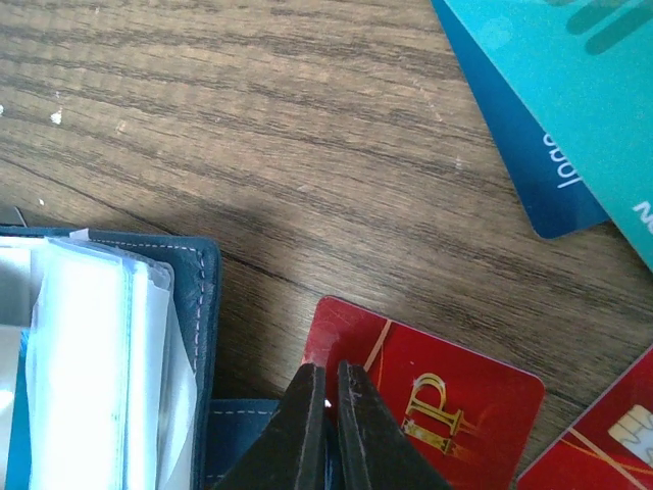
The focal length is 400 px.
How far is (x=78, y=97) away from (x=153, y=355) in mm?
98

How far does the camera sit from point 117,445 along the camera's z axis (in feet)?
0.307

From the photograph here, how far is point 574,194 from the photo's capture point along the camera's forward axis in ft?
0.257

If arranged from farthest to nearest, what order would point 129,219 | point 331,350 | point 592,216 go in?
point 129,219 → point 331,350 → point 592,216

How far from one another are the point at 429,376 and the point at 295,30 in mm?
93

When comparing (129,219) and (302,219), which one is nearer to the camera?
(302,219)

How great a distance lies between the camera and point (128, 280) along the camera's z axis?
92mm

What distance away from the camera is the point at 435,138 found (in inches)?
3.57

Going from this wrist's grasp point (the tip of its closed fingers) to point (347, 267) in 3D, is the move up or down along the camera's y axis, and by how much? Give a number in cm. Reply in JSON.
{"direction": "up", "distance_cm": 2.9}

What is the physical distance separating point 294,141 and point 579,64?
0.064 metres

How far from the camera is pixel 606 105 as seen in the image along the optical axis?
0.247 ft

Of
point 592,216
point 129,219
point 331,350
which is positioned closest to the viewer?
point 592,216

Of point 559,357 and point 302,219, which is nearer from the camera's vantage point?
point 559,357

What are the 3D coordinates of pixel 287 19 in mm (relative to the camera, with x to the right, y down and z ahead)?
(-10, -59, 104)

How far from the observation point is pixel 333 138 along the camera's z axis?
0.328 feet

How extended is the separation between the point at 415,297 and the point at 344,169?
1.40 inches

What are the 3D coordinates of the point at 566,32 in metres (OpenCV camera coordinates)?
(0.048, -0.042, 0.078)

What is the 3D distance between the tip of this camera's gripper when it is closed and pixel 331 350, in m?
0.010

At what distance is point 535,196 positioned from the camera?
81 mm

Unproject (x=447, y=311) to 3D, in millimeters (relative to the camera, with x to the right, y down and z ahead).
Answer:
(28, 15, 90)

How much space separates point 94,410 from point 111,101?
94 mm

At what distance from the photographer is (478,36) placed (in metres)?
0.085

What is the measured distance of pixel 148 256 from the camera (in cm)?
9.9

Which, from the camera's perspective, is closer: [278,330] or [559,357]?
[559,357]

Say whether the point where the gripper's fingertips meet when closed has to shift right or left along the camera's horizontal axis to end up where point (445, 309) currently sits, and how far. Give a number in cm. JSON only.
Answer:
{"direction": "right", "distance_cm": 2.6}

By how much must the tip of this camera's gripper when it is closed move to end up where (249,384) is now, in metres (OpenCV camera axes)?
(-0.022, 0.004, 0.015)
